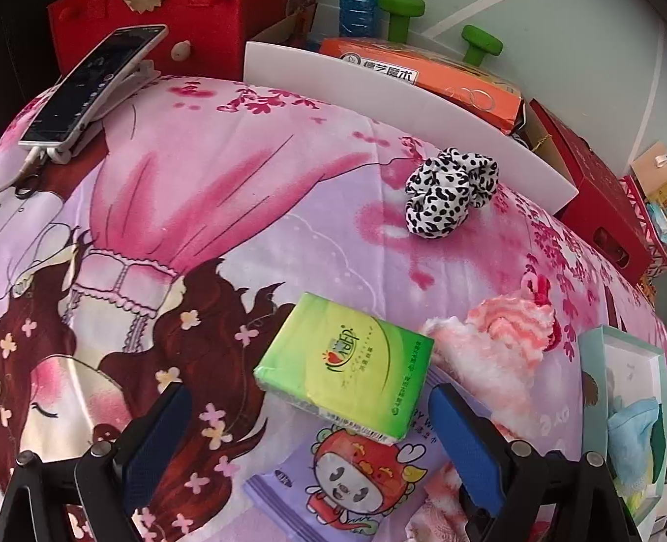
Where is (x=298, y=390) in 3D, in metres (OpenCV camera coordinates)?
(-0.013, 0.046, 0.110)

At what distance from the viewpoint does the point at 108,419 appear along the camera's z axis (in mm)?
100

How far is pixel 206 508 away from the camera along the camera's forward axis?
3.76 inches

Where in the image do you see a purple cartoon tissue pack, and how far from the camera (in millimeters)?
(335, 495), 99 millimeters

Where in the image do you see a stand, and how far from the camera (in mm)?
(123, 96), 198 mm

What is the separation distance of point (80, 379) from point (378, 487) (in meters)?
0.149

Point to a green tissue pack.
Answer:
(345, 367)

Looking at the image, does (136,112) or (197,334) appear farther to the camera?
(136,112)

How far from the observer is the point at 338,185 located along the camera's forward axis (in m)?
0.202

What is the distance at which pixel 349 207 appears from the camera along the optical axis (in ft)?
0.640

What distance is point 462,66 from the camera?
289mm

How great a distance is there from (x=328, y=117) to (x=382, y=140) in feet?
0.167

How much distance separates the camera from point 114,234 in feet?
0.471

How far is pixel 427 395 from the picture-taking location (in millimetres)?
124

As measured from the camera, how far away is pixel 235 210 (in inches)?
6.75

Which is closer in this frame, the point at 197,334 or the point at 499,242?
the point at 197,334

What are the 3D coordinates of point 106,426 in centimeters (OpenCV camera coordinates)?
(-10.6, 7.1, 9.8)

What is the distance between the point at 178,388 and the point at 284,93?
0.872ft

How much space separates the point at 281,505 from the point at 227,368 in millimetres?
69

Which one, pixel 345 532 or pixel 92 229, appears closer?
pixel 345 532

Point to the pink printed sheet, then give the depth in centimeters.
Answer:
(212, 200), 17.1 centimeters
